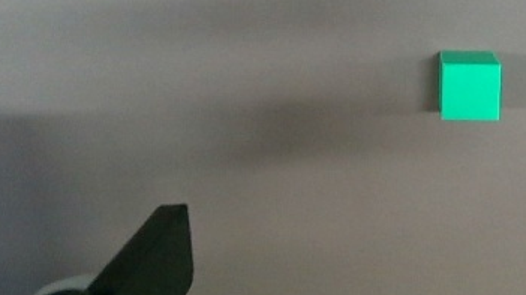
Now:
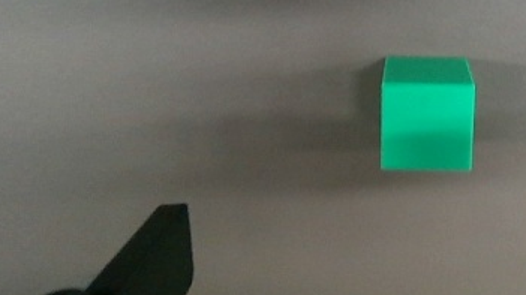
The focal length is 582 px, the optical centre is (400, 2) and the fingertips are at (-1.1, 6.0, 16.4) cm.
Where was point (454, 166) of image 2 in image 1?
[488, 117]
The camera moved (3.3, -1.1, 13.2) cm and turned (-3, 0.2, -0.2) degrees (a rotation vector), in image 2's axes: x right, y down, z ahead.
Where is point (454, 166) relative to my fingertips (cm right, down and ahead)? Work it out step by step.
In image 1: (488, 117)
Lens distortion: small
Corrected for the turn = (488, 117) rotated by (3, -0.2, 0.2) degrees = (485, 86)
Parallax in y = 86 − 166 = -80 px
Pixels from centre = 86 − 2 = 84 px
Depth = (focal length × move down − pixels from centre × move ahead) ÷ parallax = (582 × (-1.1) − 84 × 13.2) ÷ (-80) = (-640.2 − 1108.8) ÷ (-80) = -1749 ÷ (-80) = 21.9 cm
Right of the camera = (x − centre x) × depth ÷ focal length = (454 − 400) × 21.9 ÷ 582 = 2.0 cm
Down from the camera = (y − centre y) × depth ÷ focal length = (166 − 2) × 21.9 ÷ 582 = 6.2 cm
From the fingertips = (right, down, depth) − fingertips = (2.0, 6.2, 21.9) − (-1.1, 6.0, 16.4) = (3.1, 0.2, 5.5) cm
Would closing now pinch that exact spot? no
